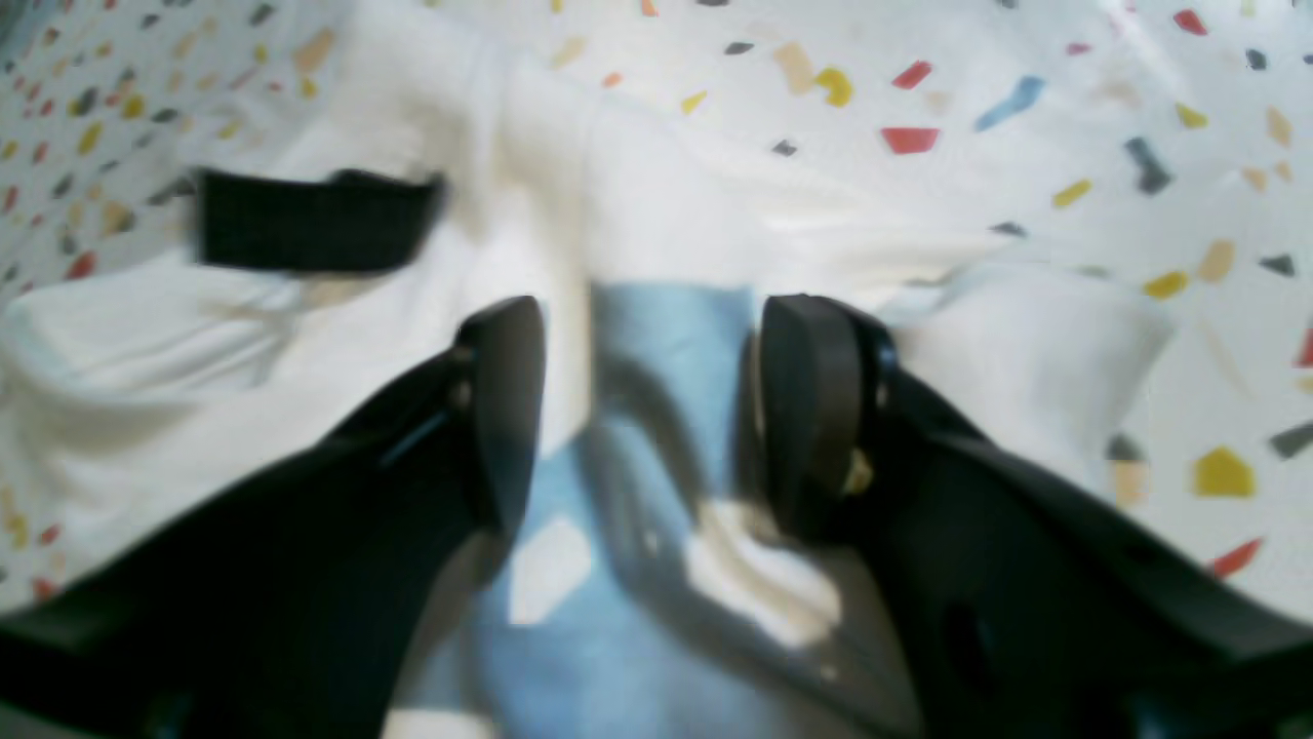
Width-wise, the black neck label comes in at 2.6cm.
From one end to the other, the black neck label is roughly 6.6cm.
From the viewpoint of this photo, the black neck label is 16.0cm away.
